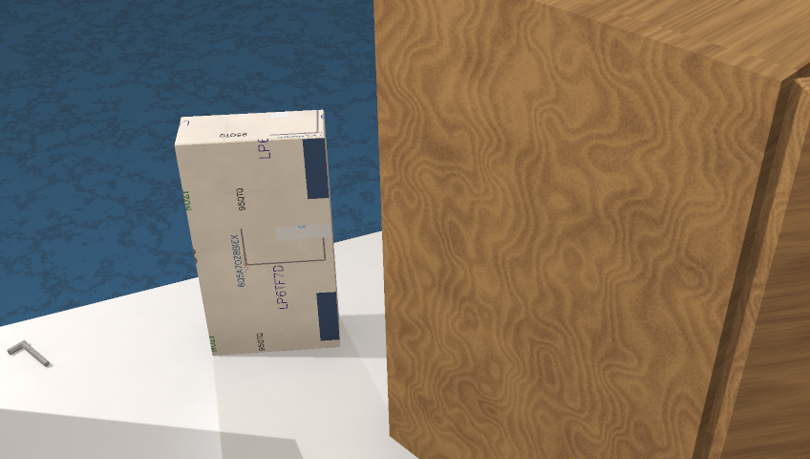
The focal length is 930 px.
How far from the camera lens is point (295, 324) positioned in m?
0.681

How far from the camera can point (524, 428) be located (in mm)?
507

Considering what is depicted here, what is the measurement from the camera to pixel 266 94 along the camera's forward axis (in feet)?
9.485

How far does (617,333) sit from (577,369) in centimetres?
4.0

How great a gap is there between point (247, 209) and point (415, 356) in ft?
0.510

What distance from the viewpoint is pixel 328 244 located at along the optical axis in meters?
0.642

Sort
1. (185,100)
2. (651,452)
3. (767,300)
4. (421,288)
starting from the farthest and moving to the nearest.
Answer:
(185,100) → (421,288) → (651,452) → (767,300)

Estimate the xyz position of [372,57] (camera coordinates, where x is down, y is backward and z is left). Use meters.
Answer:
(-0.573, -3.099, 0.110)

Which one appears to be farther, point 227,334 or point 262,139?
point 227,334

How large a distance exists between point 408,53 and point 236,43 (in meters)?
2.882

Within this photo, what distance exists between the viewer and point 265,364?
0.683 m

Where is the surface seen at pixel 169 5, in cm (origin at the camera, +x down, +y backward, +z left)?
(-84.9, -351.5, 89.2)

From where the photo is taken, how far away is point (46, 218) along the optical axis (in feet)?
7.681

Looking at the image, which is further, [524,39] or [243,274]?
[243,274]

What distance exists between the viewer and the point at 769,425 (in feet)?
1.313

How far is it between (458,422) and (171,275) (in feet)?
5.530

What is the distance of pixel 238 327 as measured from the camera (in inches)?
26.68
